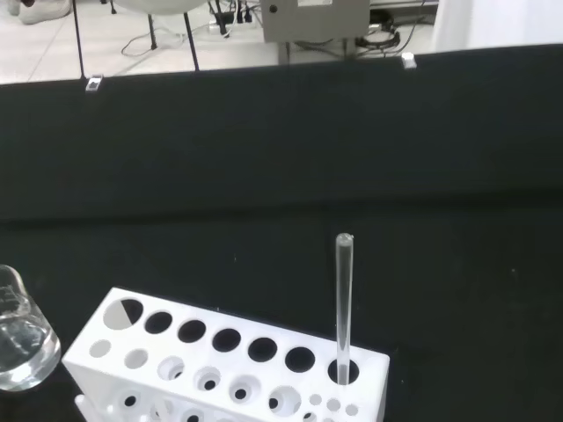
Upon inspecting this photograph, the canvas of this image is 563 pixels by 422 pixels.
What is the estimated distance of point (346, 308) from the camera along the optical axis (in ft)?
0.943

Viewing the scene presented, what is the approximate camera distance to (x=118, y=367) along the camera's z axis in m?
0.388

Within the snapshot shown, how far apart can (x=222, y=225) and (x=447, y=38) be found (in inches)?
46.58

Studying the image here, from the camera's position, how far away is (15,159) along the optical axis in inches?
28.64

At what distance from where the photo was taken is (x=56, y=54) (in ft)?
8.372

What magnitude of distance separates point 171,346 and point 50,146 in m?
0.462

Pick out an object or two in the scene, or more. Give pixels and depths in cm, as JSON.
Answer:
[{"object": "rod", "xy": [344, 303], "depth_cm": 28.4}, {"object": "rack", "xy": [230, 366], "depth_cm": 38.1}]

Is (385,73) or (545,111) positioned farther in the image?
(385,73)

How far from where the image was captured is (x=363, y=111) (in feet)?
2.484

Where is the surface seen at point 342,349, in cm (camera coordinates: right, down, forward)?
(3.5, 8.3, 32.5)

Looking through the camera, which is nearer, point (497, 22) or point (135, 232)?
point (135, 232)

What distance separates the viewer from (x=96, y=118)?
79.0 cm

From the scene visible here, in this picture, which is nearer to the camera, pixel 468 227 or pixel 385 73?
pixel 468 227

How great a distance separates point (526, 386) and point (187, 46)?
7.698 feet

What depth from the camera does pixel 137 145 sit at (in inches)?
28.90

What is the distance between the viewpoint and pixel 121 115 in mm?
789

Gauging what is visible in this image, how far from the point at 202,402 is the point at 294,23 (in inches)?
81.85

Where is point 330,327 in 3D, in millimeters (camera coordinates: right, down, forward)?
(43, 108, 503)
